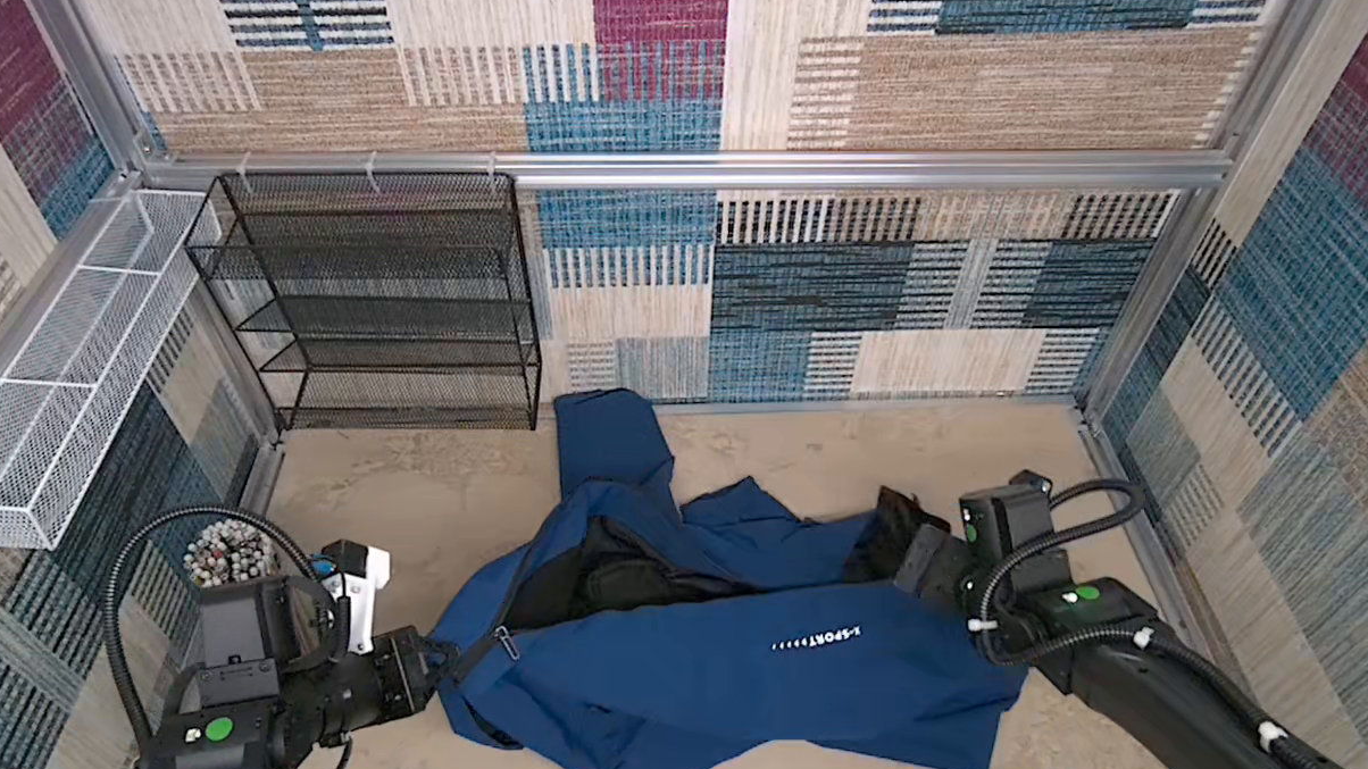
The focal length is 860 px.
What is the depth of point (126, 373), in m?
0.745
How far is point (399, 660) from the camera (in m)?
0.648
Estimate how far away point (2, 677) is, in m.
0.761
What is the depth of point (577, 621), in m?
0.814
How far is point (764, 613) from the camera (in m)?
0.928
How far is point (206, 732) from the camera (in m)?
0.515
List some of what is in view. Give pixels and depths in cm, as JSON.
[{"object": "white wire mesh basket", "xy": [15, 478], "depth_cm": 71.3}, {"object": "black wire mesh shelf", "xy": [360, 300], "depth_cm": 111.9}]
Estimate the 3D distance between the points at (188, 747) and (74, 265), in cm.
55.1
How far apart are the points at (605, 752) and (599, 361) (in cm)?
55.7
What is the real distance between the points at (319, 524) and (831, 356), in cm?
73.0
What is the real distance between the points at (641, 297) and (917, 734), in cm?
62.5
